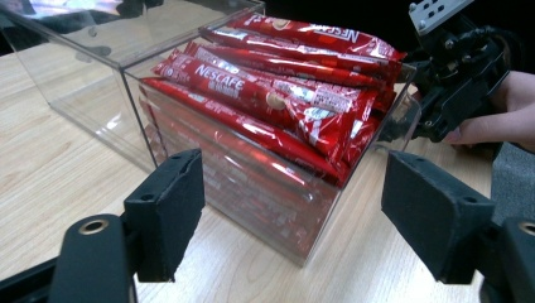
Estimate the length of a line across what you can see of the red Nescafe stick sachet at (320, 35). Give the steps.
Physical size ~ 13.3 cm
Opposite edges: (232, 20), (395, 49)
Size in the image = sqrt((395 - 232)**2 + (49 - 20)**2) = 166 px
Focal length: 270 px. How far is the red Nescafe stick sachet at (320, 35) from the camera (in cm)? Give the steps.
Distance = focal length * physical size / size in the image = 270 * 13.3 / 166 = 21.6 cm
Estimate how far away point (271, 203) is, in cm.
16.9
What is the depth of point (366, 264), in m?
0.20
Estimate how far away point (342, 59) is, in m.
0.19
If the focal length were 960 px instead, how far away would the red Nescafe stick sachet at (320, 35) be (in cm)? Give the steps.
Distance = focal length * physical size / size in the image = 960 * 13.3 / 166 = 76.9 cm
